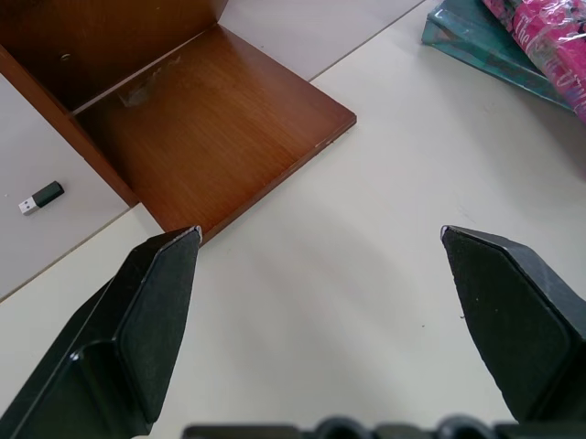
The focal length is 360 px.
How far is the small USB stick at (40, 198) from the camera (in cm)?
29.1
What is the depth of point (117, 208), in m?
0.272
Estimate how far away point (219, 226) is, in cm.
24.5
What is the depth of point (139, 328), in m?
0.064
